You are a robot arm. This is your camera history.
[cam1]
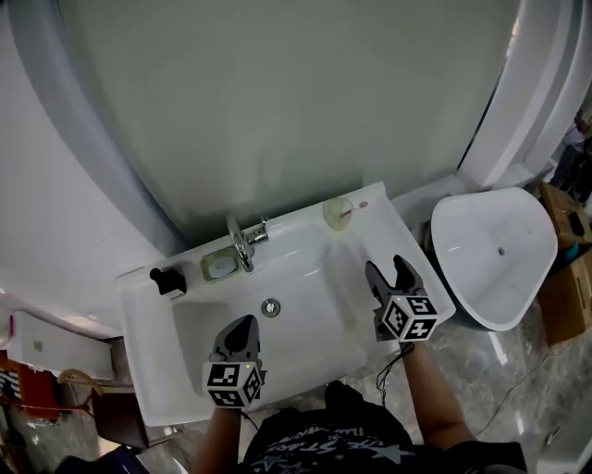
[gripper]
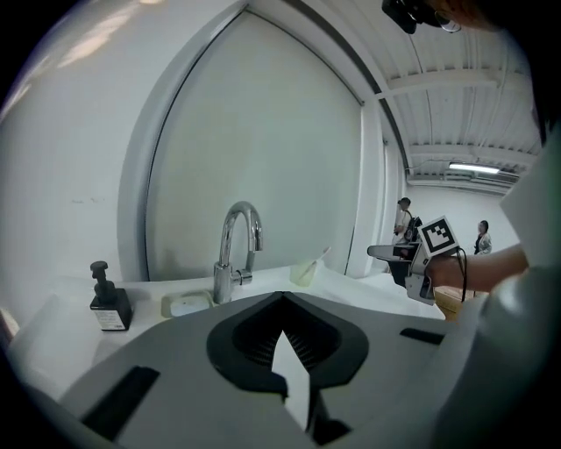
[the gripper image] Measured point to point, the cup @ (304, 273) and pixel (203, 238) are 397 millimetres apart.
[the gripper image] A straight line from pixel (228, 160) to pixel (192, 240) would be 322 millimetres long.
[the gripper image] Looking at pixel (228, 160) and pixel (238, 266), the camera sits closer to pixel (228, 160).
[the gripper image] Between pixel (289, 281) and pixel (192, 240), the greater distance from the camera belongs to pixel (289, 281).
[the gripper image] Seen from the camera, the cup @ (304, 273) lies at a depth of 488 millimetres.
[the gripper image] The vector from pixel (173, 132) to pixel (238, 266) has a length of 561 millimetres.
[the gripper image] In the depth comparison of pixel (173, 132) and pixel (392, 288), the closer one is pixel (173, 132).
